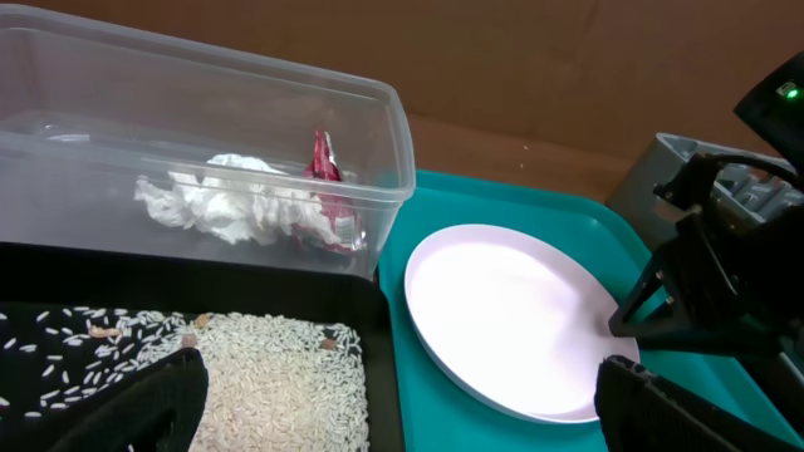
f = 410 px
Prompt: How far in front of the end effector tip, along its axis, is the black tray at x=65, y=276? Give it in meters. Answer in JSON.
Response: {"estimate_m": 0.127}

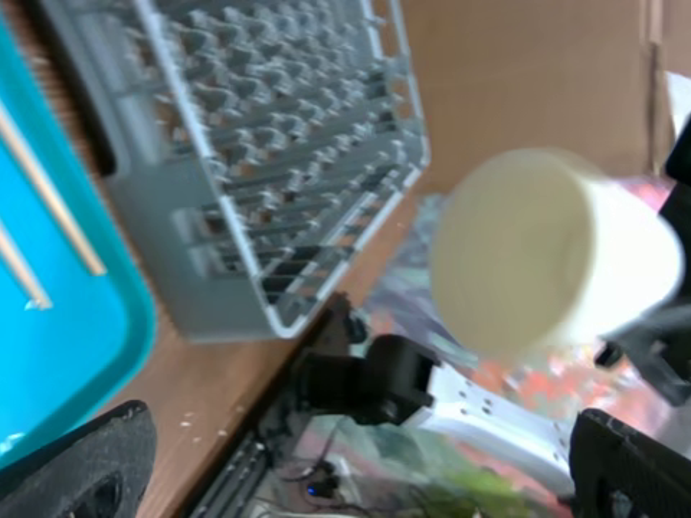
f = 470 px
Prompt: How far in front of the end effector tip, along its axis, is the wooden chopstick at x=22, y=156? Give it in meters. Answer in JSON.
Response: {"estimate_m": 0.227}

